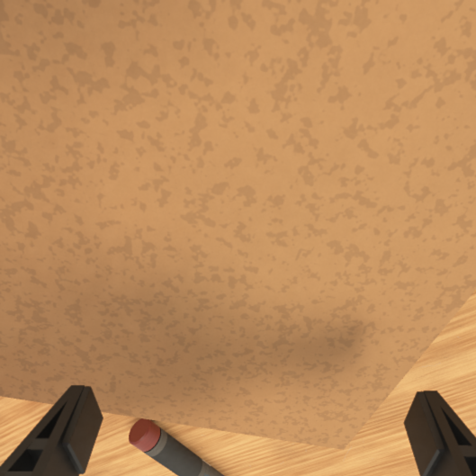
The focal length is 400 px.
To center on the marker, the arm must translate left.
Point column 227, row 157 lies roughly 6.5 centimeters from the fingertips.
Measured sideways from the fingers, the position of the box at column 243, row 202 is 0.3 centimeters to the left.
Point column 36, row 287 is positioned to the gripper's left.
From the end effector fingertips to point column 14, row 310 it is 8.1 centimeters.
